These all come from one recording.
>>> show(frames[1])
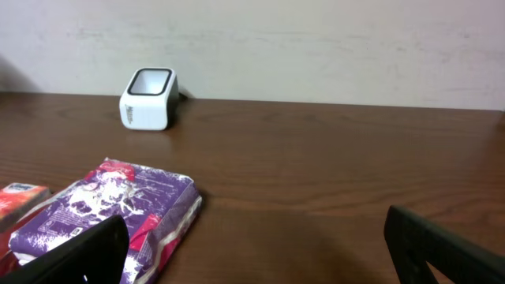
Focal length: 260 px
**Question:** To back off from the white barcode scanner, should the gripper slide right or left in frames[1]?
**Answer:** right

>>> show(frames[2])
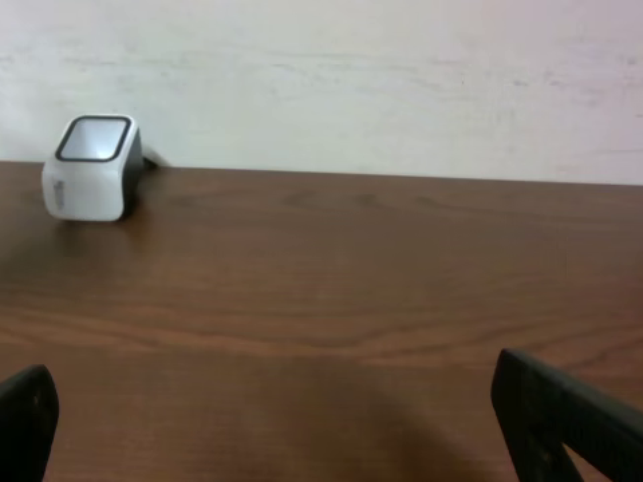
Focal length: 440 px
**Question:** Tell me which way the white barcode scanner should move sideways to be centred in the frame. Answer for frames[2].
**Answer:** right

